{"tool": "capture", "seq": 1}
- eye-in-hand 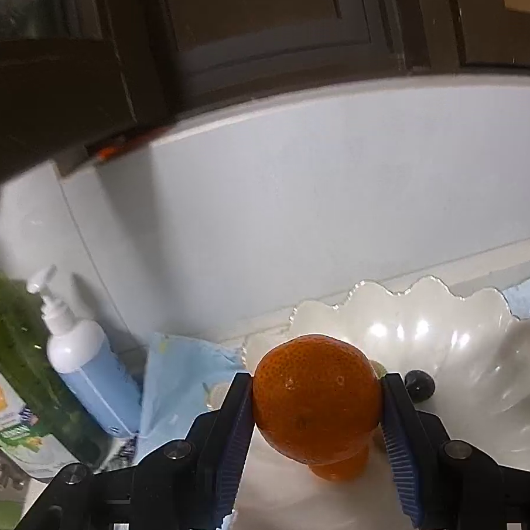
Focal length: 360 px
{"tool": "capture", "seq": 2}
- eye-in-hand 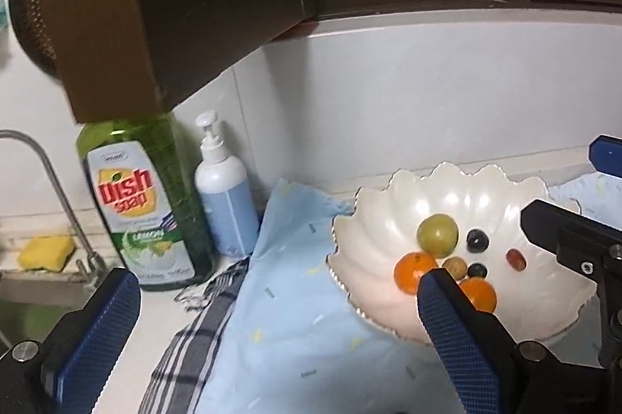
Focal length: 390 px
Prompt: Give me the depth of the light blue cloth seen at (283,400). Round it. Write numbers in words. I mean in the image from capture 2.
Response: Twenty-nine centimetres.

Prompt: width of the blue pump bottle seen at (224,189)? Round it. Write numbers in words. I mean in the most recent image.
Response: Six centimetres.

